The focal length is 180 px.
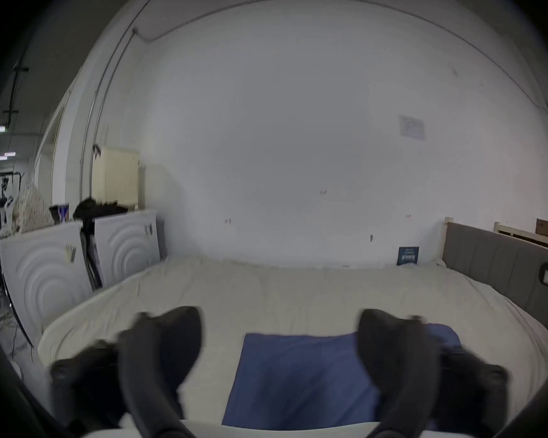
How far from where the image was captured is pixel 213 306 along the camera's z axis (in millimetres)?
615

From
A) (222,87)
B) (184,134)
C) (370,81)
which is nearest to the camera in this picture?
(370,81)

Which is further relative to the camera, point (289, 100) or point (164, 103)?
point (164, 103)

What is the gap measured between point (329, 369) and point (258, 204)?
1006mm

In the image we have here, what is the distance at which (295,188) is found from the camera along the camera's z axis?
3.701 ft

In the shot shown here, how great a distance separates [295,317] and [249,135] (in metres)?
1.110

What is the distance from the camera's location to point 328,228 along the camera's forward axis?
1114 millimetres

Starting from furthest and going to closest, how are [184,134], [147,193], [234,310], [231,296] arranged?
[147,193] → [184,134] → [231,296] → [234,310]

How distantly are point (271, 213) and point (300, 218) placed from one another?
0.622 feet

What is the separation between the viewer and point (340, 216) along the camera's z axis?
1.093 meters

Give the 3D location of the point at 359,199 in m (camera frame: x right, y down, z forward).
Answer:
(0.543, -0.129, 1.060)

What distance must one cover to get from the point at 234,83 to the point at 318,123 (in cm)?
71.7

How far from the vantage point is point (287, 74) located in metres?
1.029

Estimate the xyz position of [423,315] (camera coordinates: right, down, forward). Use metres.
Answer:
(0.551, 0.355, 0.445)

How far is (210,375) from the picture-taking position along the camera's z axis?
12.16 inches

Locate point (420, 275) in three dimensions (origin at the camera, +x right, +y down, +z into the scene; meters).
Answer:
(0.841, 0.322, 0.775)

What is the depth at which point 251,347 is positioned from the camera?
1.373ft

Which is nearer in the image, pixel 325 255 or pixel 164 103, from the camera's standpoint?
pixel 325 255

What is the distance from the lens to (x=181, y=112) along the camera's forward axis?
1.218m

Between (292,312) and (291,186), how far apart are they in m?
0.772

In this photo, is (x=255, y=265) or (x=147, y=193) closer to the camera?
(x=255, y=265)

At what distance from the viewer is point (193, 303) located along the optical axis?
2.035 ft

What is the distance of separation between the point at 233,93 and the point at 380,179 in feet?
3.951
